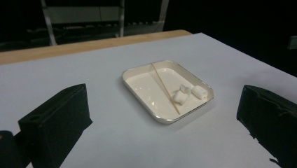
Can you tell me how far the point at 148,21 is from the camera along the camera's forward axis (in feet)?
8.428

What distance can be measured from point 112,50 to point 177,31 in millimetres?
377

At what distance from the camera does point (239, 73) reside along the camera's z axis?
0.420 m

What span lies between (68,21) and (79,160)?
168.7 cm

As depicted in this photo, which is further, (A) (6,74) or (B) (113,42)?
(B) (113,42)

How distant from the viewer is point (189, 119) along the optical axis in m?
0.265

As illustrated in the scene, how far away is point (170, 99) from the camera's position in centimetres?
29.4

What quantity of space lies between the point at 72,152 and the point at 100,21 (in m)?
1.759

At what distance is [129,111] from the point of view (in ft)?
0.848

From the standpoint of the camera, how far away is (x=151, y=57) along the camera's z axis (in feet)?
1.364

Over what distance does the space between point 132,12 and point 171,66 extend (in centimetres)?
221.7

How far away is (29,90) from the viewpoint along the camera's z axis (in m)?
0.261

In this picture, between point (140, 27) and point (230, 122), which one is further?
point (140, 27)

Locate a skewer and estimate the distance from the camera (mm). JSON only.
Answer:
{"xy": [166, 89], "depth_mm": 314}

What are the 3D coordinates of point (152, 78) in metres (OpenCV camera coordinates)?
(0.010, -0.014, 0.341)

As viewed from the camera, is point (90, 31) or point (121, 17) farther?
point (90, 31)

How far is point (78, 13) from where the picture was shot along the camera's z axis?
153.2 cm

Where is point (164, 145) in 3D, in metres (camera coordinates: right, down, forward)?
(0.023, 0.089, 0.220)
